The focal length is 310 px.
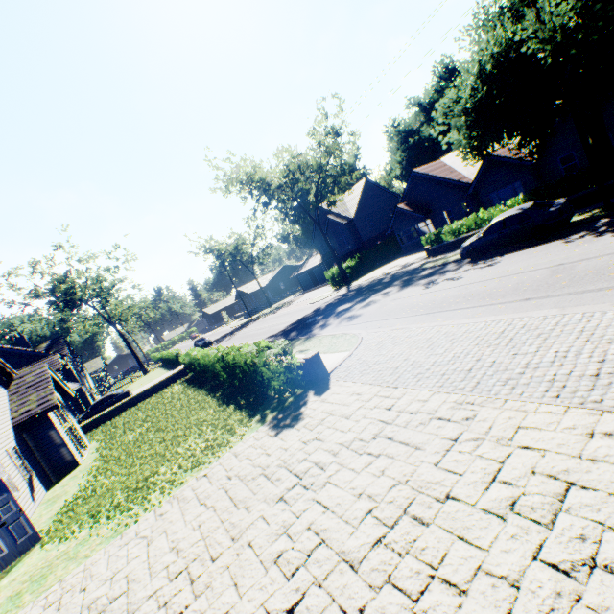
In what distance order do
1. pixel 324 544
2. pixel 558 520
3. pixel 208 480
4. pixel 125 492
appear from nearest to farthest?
pixel 558 520, pixel 324 544, pixel 208 480, pixel 125 492

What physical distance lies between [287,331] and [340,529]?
1930 centimetres

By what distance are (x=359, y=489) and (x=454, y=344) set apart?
473 centimetres

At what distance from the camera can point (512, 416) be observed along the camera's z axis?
4.93 metres

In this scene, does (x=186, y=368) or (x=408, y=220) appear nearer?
(x=186, y=368)

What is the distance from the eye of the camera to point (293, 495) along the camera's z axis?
564 cm

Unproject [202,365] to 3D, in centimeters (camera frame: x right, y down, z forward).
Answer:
(-650, 362, 1916)

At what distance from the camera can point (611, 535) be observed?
2.95m

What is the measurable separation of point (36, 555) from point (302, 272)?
1999 inches

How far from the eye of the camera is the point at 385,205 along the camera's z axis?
44.9m

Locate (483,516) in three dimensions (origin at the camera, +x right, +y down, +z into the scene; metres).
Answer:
(2.11, 2.52, 3.68)

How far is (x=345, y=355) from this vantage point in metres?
11.4

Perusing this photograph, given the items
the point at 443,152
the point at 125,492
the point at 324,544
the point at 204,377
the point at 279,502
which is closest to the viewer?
the point at 324,544

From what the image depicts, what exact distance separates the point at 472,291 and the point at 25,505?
60.7 feet

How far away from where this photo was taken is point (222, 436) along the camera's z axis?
32.6ft

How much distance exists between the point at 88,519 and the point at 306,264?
50.5m

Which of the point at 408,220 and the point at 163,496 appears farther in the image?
the point at 408,220

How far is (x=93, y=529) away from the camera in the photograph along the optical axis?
8.13 meters

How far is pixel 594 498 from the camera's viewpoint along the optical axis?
3311 millimetres

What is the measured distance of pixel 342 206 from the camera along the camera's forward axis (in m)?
44.2

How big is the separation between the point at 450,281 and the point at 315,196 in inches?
912

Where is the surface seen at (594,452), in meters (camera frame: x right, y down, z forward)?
(3.53, 1.79, 3.78)
